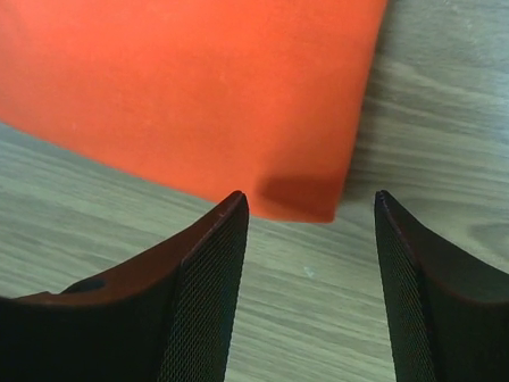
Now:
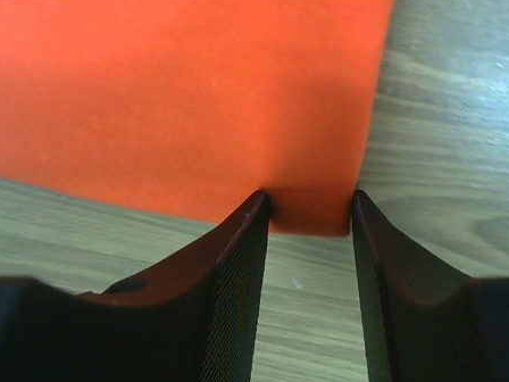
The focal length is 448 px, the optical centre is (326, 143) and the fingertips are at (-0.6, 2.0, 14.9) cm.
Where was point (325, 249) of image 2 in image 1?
[333, 241]
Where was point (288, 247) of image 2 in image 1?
[300, 236]
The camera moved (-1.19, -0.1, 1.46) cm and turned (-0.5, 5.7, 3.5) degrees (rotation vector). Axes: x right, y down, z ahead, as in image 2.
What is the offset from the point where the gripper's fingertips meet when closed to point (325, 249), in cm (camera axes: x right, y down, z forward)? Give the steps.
In image 1: (333, 241)
Lens distortion: small
Without the rotation = (333, 241) rotated by (0.5, -5.7, -3.5) degrees = (294, 238)
Parallax in x = 294 - 325 = -31 px
Pixels from centre = 294 - 326 = -32 px
Depth = (focal length · move right - pixels from centre · move ahead) / parallax = (448 · (-1.19) - (-32) · 1.46) / (-31) = (-533.12 - (-46.72)) / (-31) = -486.4 / (-31) = 15.7 cm
Right of the camera = (x - centre x) · depth / focal length = (325 - 326) · 15.7 / 448 = 0.0 cm
Down from the camera = (y - centre y) · depth / focal length = (249 - 143) · 15.7 / 448 = 3.7 cm
Offset = (right, down, depth) - fingertips = (0.0, 3.7, 15.7) - (-0.6, 2.0, 14.9) = (0.6, 1.7, 0.8) cm
Between the fingers? maybe
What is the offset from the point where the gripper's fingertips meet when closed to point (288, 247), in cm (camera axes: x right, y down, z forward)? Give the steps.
In image 1: (300, 236)
Lens distortion: small
Without the rotation = (300, 236) rotated by (0.5, -5.7, -3.5) degrees = (261, 236)
Parallax in x = 261 - 288 = -27 px
Pixels from centre = 261 - 326 = -65 px
Depth = (focal length · move right - pixels from centre · move ahead) / parallax = (448 · (-1.19) - (-65) · 1.46) / (-27) = (-533.12 - (-94.9)) / (-27) = -438.22 / (-27) = 16.2 cm
Right of the camera = (x - centre x) · depth / focal length = (288 - 326) · 16.2 / 448 = -1.4 cm
Down from the camera = (y - centre y) · depth / focal length = (247 - 143) · 16.2 / 448 = 3.8 cm
Offset = (right, down, depth) - fingertips = (-1.4, 3.8, 16.2) - (-0.6, 2.0, 14.9) = (-0.8, 1.8, 1.3) cm
Between the fingers? no
